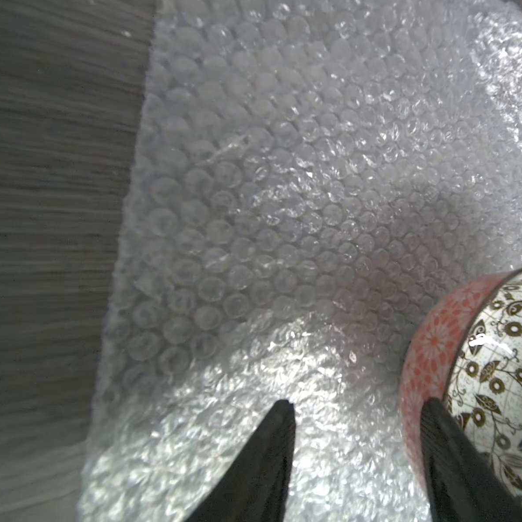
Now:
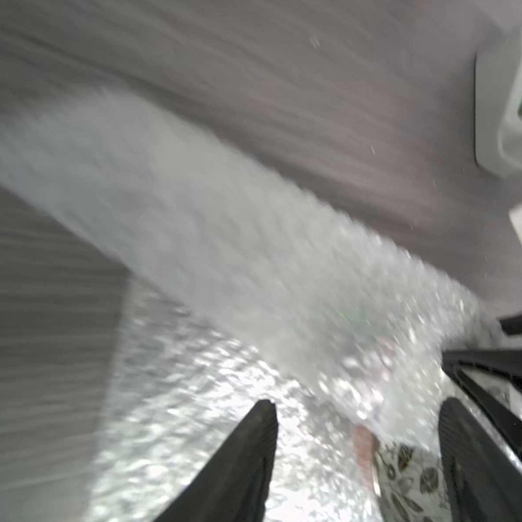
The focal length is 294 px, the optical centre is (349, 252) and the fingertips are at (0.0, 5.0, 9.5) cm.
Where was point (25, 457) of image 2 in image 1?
out of view
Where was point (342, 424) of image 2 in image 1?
[385, 398]
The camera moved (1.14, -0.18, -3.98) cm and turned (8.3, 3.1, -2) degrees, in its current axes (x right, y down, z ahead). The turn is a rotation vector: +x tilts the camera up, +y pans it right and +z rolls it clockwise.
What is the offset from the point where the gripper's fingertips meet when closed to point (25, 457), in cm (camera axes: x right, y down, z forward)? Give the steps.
In image 1: out of view, so can't triangulate
Depth ≈ 11.1 cm
Right of the camera ≈ -12.3 cm
Down from the camera ≈ 7.3 cm
Offset = (right, down, depth) - fingertips = (-12.3, 7.3, 11.1) - (0.0, 5.0, 9.5) = (-12.3, 2.3, 1.6) cm
Would the fingertips close on that exact spot? no
